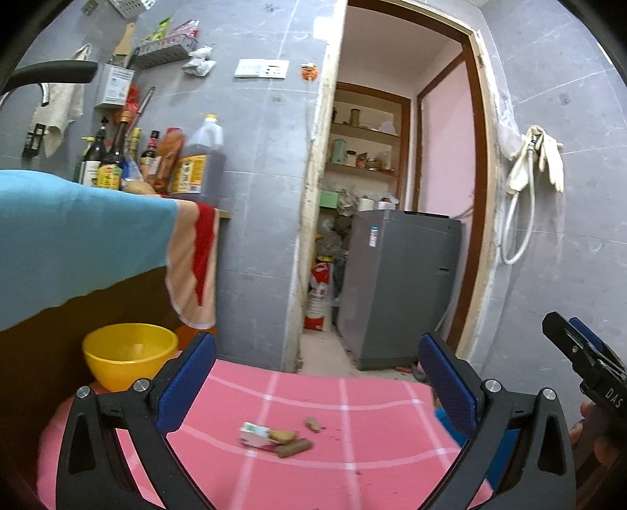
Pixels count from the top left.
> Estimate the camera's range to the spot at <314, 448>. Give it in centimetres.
21.3 centimetres
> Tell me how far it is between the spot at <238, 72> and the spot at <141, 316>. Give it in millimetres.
763 millimetres
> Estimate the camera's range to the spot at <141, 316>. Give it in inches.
12.5 inches
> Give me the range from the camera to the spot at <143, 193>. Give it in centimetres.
41.9 centimetres
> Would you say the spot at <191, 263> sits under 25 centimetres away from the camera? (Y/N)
N
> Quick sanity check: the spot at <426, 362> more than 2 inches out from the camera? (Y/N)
Y
